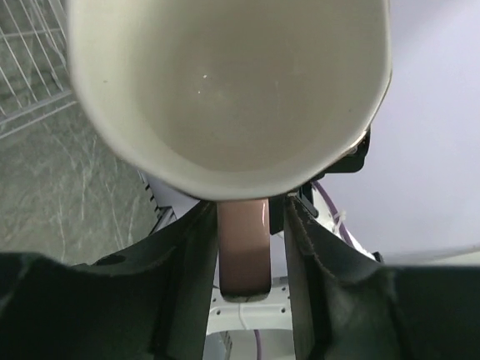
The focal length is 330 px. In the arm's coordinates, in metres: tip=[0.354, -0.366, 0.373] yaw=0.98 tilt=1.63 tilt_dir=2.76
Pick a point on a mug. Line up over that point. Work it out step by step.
Mug: at (230, 77)
Going straight down, the gripper lands: left of the picture
Gap right in the picture ≈ -0.056 m, after correcting for the viewing angle (in raw pixels, the point is right of the landing spot)
Gap up in the picture ≈ 0.008 m
Picture right, in the arm's axes = (cos(yaw), sin(yaw)) = (cos(0.98), sin(0.98)) = (0.557, 0.830)
Picture up, in the arm's axes = (-sin(yaw), cos(yaw)) = (-0.830, 0.557)
Move = gap right × picture right + gap up × picture up = -0.056 × (0.557, 0.830) + 0.008 × (-0.830, 0.557) = (-0.038, -0.042) m
Goal = tip + move = (0.354, -0.366) + (-0.038, -0.042) = (0.316, -0.408) m
Distance to move = √((-0.038)² + (-0.042)²) = 0.057 m
Lined up to begin with (within 0.02 m)? 0.057 ≥ 0.02, so no
